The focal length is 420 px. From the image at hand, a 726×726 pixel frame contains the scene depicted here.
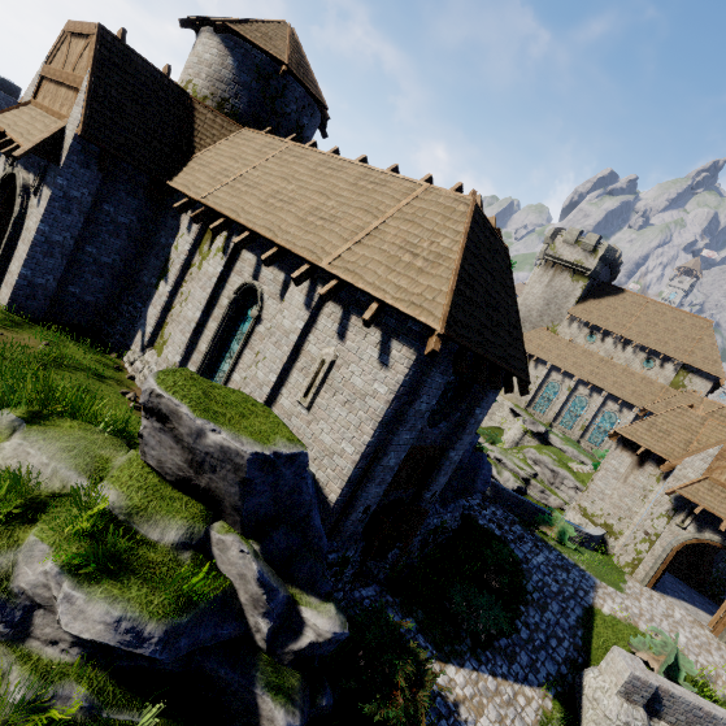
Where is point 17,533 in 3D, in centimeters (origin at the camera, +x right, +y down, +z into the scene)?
(-464, 230, 581)

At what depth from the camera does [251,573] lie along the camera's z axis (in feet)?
21.8

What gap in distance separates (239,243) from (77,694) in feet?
31.3

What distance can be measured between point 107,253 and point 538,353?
40361 millimetres

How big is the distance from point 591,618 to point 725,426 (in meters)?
14.5

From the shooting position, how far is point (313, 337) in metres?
10.1

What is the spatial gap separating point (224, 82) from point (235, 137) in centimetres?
224

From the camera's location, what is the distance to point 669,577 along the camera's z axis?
75.8ft

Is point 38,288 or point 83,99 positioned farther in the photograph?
point 38,288

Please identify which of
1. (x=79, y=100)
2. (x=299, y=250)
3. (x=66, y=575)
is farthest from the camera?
(x=79, y=100)

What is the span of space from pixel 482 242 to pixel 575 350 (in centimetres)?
3837

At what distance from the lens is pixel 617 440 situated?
79.4 ft

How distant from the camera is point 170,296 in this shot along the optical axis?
13.8 m

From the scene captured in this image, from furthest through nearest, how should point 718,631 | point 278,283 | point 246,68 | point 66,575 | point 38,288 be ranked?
point 718,631
point 246,68
point 38,288
point 278,283
point 66,575

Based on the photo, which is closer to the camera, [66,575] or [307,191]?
[66,575]

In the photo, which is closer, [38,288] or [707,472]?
[38,288]

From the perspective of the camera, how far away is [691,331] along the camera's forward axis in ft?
133

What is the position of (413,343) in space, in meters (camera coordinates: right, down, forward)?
(1.06, -0.40, 8.53)

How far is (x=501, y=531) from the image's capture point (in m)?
17.3

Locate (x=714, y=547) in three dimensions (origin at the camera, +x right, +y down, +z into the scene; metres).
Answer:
(23.04, 12.06, 25.86)

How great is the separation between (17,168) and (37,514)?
13.9m

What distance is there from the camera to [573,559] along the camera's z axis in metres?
18.1

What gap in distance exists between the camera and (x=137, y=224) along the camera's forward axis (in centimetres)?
1501
